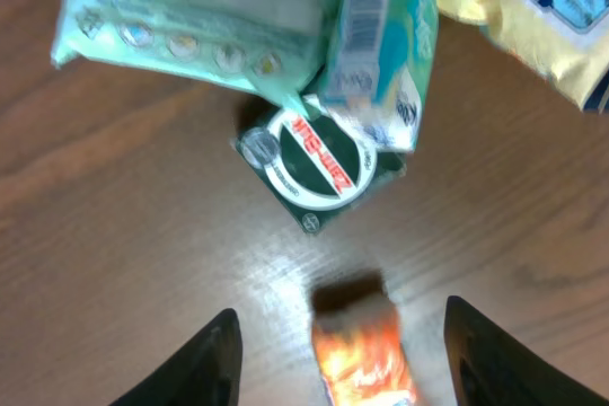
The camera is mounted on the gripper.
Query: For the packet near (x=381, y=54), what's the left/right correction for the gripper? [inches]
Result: Close to 0.7 inches to the right.
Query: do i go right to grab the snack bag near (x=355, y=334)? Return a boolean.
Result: True
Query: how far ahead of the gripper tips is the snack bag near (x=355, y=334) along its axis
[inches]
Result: 3.8 inches more.
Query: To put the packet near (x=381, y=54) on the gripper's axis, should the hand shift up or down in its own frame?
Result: Go up.
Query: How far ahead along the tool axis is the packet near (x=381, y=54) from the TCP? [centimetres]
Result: 6.8 centimetres.
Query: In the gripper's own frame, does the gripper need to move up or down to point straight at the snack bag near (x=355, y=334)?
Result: The gripper should go down.
